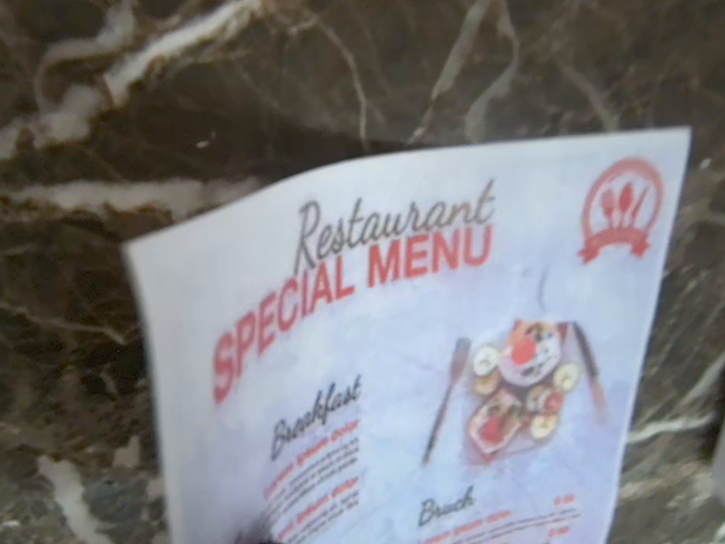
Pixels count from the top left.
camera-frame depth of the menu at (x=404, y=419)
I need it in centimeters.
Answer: 12 centimeters
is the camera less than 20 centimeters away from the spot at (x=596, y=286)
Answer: yes
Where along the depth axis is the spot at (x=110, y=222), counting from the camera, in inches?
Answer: 3 inches
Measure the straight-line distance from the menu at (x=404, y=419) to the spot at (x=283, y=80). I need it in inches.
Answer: 3 inches
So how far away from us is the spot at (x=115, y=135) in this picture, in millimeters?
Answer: 83 millimeters
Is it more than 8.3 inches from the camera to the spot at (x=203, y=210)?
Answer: no
